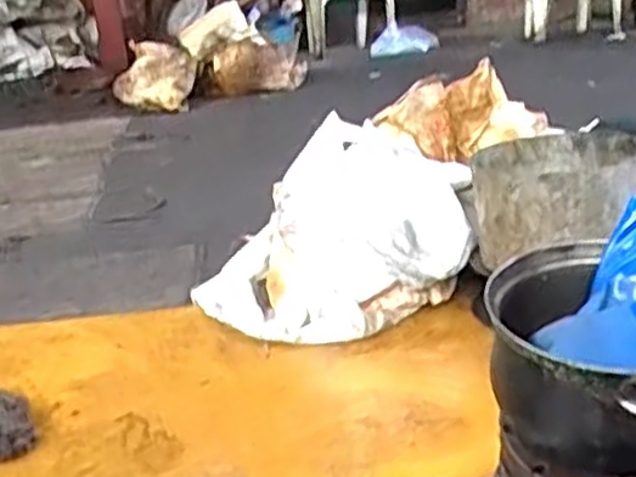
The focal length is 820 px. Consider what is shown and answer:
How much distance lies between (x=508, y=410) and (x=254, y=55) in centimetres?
213.1

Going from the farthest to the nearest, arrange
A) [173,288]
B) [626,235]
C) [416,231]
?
1. [173,288]
2. [416,231]
3. [626,235]

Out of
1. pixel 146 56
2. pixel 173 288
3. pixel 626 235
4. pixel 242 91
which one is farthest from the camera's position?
pixel 242 91

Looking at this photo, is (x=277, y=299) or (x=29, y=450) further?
(x=277, y=299)

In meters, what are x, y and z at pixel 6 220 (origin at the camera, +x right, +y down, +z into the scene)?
(-0.682, -0.039, 1.824)

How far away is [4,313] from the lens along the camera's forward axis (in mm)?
1484

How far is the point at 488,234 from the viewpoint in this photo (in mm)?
1222

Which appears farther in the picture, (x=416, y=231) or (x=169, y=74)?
(x=169, y=74)

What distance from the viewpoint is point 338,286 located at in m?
1.346

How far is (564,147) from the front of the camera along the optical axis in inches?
53.28

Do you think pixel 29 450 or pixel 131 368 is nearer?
pixel 29 450

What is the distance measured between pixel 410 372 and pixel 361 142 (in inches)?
16.39

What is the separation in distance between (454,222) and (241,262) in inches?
14.63

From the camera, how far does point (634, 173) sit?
46.33 inches

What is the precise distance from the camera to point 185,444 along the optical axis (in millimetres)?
1075

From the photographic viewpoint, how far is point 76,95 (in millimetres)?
2488

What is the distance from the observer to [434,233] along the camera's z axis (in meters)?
1.347

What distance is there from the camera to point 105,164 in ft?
7.168

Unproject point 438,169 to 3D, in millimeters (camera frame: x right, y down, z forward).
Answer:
(203, -116, 1381)

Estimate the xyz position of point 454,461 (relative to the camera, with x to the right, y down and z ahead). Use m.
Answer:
(0.169, 0.277, 1.014)

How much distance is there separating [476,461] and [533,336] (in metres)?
0.311

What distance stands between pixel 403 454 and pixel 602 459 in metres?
0.388

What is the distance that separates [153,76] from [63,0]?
42.3 cm
